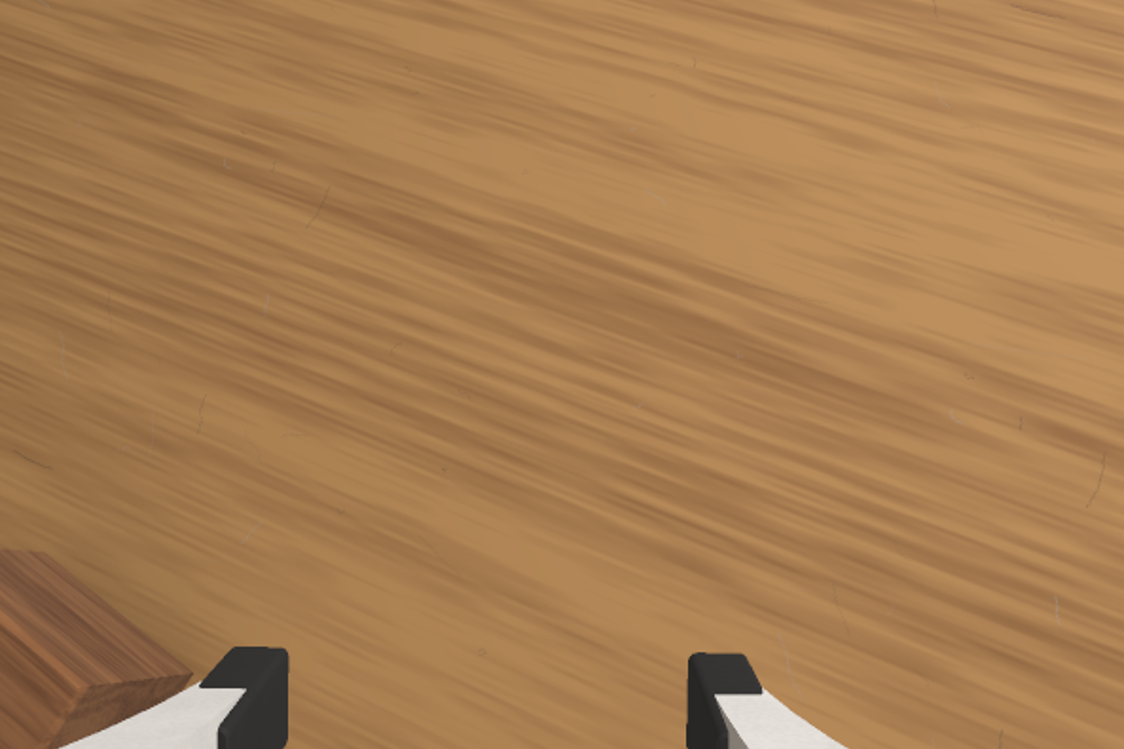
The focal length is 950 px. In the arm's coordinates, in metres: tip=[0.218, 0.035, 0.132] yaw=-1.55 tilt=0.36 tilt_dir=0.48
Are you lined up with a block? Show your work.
Block: at (48, 658)
Spot straight below the gripper: (553, 673)
Offset right in the image: about -0.099 m
Offset up in the image: about 0.002 m
Image right, in the arm's axes = (cos(yaw), sin(yaw)) = (cos(-1.55), sin(-1.55)) = (0.021, -1.000)
Image up, in the arm's axes = (-sin(yaw), cos(yaw)) = (1.000, 0.021)
Move = offset right * image right + offset up * image up = -0.099 * (0.021, -1.000) + 0.002 * (1.000, 0.021) = (0.000, 0.099) m
New position = tip + move = (0.218, 0.035) + (0.000, 0.099) = (0.218, 0.134) m
Distance to move = sqrt(0.000^2 + 0.099^2) = 0.099 m
Lined up (within 0.02 m)? 0.099 >= 0.02, so no
